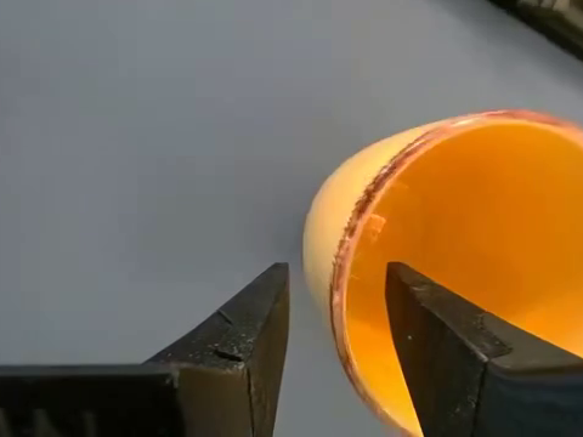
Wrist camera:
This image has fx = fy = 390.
Compute the depth of the point at (277, 335) in camera coordinates. [cm] Roughly is fine. Digits only. 8
Estimate the real-world distance between the point at (37, 225) and the point at (465, 317). [cm] Roughly is fine. Digits only. 18
Estimate the distance between the camera and the point at (108, 230). [cm] Roughly is fine. Digits only. 18
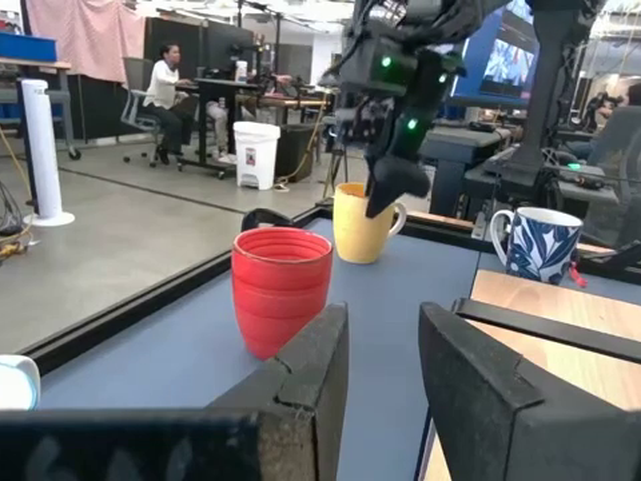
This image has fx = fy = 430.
Compute the depth of the point at (134, 136) in camera coordinates. [cm] Roughly is fine. Digits only. 470
Estimate the real-world distance between the point at (225, 127) and the point at (210, 52). [cm] Roughly is fine. Digits only. 75
Estimate the distance between the camera and the point at (210, 52). [cm] Roughly is fine. Digits only. 359
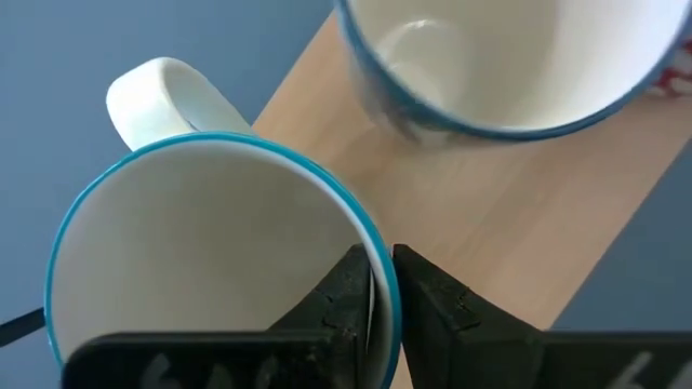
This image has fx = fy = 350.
Compute the depth of the point at (455, 153) in camera coordinates. [cm] Roughly is fine. Digits only. 20
Estimate the real-world distance between the point at (455, 153) and the point at (60, 99). [cm] Roughly is fine. Digits only. 26
Estimate the distance between the camera and the point at (574, 151). [cm] Roughly is fine. Digits only. 20
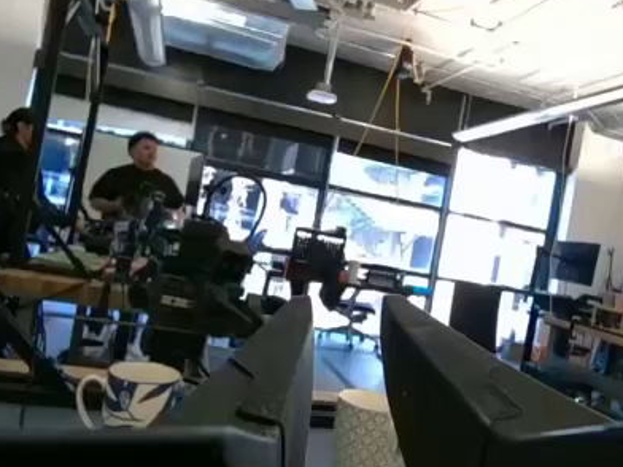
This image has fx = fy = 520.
Compute the depth of the point at (555, 151) in camera coordinates. [cm] Roughly is fine. Digits only. 524
Estimate the real-world distance between the point at (218, 5) and the point at (515, 229). [cm] Roughly is fine. Digits only. 346
Estimate the distance between the camera and the point at (515, 229). [cm] Roughly is fine. Digits only. 517
